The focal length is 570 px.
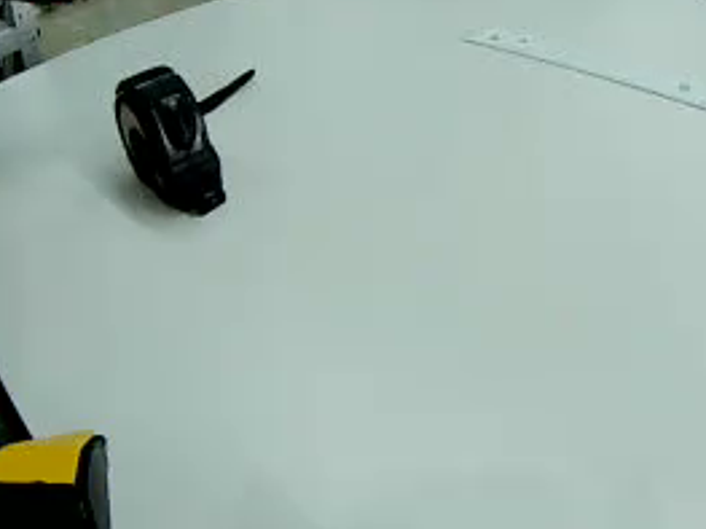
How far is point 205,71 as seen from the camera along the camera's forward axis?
0.581 meters

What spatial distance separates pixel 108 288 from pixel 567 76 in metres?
0.469

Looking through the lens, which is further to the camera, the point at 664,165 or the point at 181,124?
the point at 664,165

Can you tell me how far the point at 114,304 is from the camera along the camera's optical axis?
0.318m

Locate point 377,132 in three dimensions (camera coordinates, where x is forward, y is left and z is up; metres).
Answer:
(0.454, -0.019, 0.107)

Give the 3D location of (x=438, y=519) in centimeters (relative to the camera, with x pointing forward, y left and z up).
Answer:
(21.3, -3.2, -10.4)

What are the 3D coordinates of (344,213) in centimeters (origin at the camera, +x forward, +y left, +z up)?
(37.2, 0.5, 3.3)

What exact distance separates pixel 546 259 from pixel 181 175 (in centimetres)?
24.1

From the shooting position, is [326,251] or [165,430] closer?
[165,430]

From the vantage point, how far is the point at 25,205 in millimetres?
404

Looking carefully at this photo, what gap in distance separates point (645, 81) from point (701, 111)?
0.257 ft

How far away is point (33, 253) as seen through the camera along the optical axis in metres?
0.355

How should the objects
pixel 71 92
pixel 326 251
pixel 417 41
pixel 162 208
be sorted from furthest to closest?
1. pixel 417 41
2. pixel 71 92
3. pixel 162 208
4. pixel 326 251

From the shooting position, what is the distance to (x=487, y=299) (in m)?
0.305

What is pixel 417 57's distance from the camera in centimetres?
58.2

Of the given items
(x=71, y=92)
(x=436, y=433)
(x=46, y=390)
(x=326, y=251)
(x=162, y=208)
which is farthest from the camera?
(x=71, y=92)

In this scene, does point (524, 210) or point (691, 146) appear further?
point (691, 146)

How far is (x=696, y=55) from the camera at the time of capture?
579mm

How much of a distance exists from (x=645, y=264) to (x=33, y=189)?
1.513 feet

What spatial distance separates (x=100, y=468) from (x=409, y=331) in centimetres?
20.2

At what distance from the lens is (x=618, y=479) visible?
21.5 centimetres

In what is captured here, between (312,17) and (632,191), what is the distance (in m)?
0.511

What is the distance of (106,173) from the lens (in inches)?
16.91
